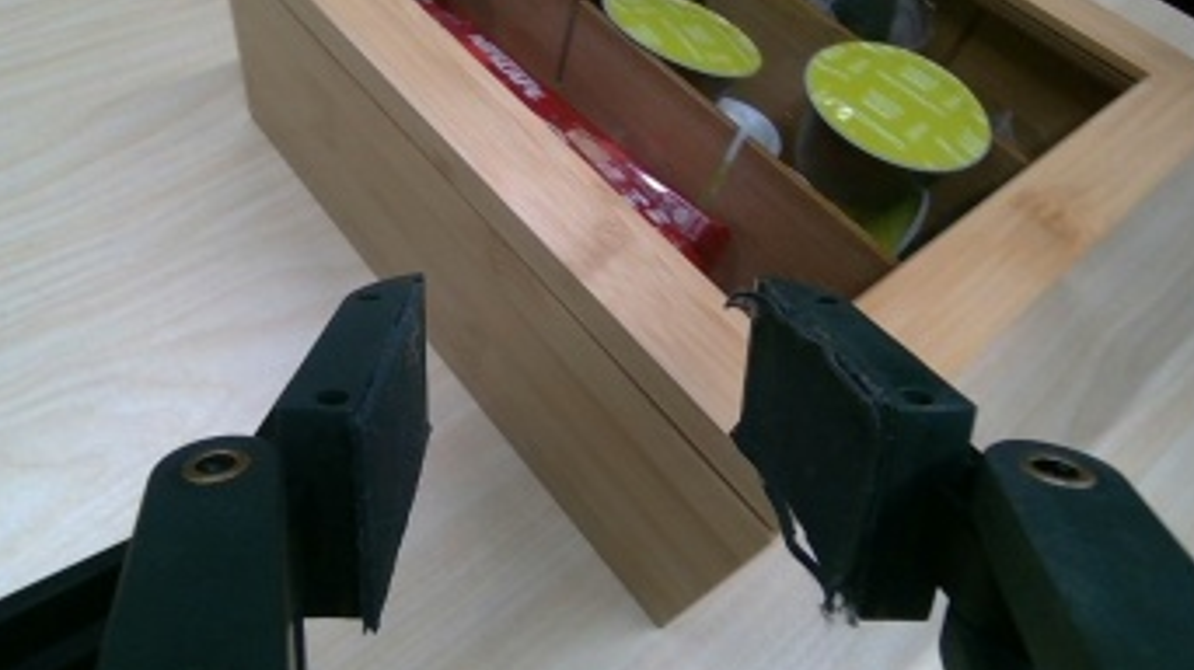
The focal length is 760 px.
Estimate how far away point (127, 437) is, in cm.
21.0
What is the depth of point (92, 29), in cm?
30.5
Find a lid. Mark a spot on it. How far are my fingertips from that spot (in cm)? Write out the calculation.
Where the fingertips would meet: at (591, 350), depth: about 11.4 cm
Lid: at (895, 102), depth: about 21.3 cm
Forward = object depth - fingertip depth = 21.3 - 11.4 = 9.9 cm
Right of the fingertips: about 9.4 cm
Down from the fingertips: about -6.3 cm
Total distance = sqrt(forward^2 + right^2 + down^2) = sqrt(9.9^2 + 9.4^2 + (-6.3)^2) = 15.0 cm
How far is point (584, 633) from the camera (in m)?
0.198
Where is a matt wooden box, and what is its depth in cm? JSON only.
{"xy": [584, 333], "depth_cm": 16.3}
